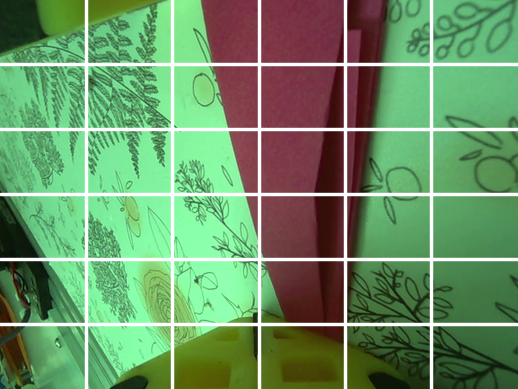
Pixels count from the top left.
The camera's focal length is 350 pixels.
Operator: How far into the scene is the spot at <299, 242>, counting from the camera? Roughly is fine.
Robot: It's roughly 73 mm from the lens.
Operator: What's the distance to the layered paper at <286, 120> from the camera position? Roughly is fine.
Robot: Estimated at 67 mm.
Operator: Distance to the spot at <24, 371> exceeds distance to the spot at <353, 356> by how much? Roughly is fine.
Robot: I'd say 673 mm.
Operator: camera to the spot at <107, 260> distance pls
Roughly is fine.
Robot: Approximately 172 mm.
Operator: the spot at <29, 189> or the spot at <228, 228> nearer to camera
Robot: The spot at <228, 228> is closer.
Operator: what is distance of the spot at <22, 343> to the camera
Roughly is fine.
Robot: The spot at <22, 343> sits about 646 mm away.
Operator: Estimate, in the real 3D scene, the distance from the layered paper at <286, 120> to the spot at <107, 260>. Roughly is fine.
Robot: 140 mm or so.
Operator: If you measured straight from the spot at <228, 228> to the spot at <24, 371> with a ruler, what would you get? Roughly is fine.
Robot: Looks like 903 mm.
